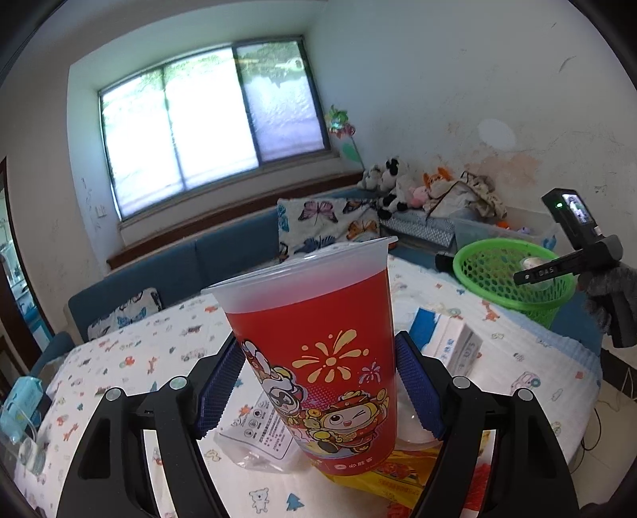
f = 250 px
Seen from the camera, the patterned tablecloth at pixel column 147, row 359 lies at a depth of thirty-eight centimetres.
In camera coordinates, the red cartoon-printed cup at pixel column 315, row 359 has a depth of eight centimetres.
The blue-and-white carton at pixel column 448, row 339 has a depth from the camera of fifteen centimetres.
